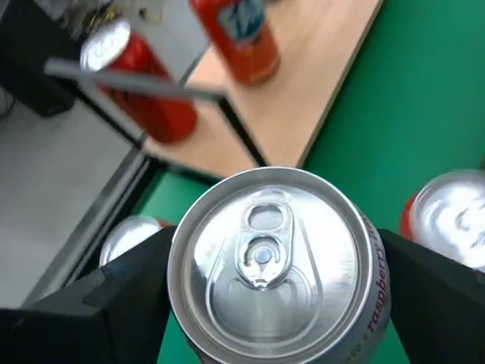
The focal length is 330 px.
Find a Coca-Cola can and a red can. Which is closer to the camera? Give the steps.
Coca-Cola can: pixel (471, 216), depth: about 16.3 cm
Red can: pixel (233, 20), depth: about 30.1 cm
Comparison: 16.3 < 30.1
Closer: Coca-Cola can
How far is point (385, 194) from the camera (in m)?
0.310
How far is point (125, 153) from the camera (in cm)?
172.6
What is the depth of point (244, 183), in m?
0.099
